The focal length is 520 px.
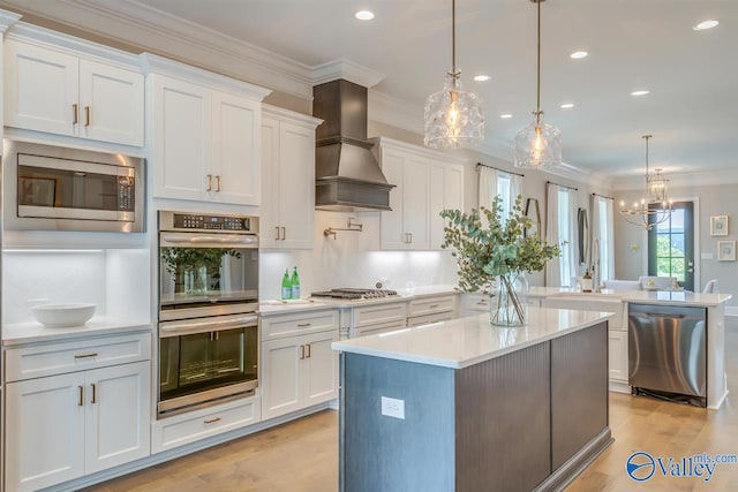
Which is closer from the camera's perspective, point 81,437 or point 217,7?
point 81,437

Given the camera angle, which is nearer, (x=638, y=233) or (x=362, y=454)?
(x=362, y=454)

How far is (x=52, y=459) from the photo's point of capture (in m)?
2.79

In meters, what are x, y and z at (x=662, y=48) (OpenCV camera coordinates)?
(2.38, -1.60, 4.21)

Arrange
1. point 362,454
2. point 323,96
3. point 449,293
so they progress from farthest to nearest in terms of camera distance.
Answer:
1. point 449,293
2. point 323,96
3. point 362,454

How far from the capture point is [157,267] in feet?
10.7

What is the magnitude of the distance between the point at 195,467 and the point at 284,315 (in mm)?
1203

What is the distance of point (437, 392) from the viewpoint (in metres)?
2.19

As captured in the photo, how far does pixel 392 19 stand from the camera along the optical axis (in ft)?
12.1

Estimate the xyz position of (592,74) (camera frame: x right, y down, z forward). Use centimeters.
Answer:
(207, -159, 482)

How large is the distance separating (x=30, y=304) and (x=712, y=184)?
12027 millimetres

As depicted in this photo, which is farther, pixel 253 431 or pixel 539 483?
pixel 253 431

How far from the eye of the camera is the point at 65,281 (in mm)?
3311

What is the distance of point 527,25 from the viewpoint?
378cm

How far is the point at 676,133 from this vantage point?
728 cm

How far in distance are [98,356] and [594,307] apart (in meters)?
4.29

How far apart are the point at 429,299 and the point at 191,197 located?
2.78 m

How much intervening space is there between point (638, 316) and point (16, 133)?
198 inches

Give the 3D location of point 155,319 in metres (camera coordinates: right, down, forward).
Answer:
(-1.33, 0.46, 3.24)

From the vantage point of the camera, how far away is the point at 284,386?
13.1ft

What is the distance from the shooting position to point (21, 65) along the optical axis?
2.77 m

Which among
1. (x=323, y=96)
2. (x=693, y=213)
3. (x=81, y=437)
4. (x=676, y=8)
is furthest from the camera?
(x=693, y=213)

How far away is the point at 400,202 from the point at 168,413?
3114 millimetres
